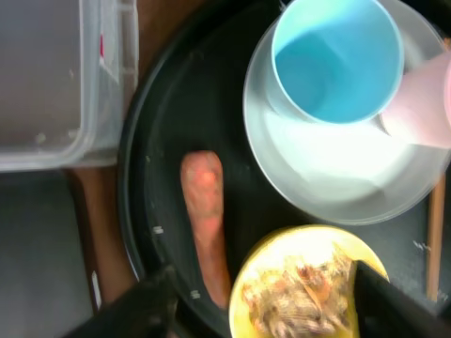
To bring the yellow bowl at (x=308, y=239) into line with the stationary gripper, toward which side of the picture should it be moved?
A: right
B: left
B
Which horizontal direction, as seen in the wrist camera image, should the blue cup at (x=335, y=48) be moved so it's aligned with the gripper?
A: right
B: left
B
To be placed on the blue cup at (x=335, y=48), does the yellow bowl at (x=308, y=239) have to go down or up in the frame?
A: down
B: up
B
Would 20cm of travel straight ahead put the fingertips further forward than the yellow bowl at (x=308, y=239)?
A: No
B: Yes
B
